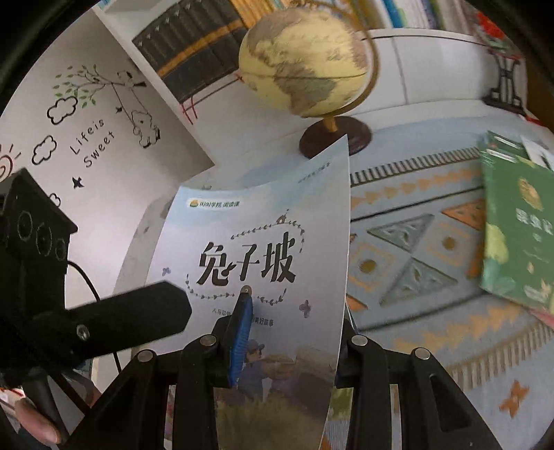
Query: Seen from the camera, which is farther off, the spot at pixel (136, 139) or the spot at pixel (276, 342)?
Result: spot at pixel (136, 139)
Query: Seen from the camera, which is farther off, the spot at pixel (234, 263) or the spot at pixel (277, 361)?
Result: spot at pixel (234, 263)
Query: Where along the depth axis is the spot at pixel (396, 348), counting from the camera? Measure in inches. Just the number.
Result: 6.0
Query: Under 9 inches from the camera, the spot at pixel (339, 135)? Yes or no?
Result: no
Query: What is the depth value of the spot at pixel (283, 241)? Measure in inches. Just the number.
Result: 4.9
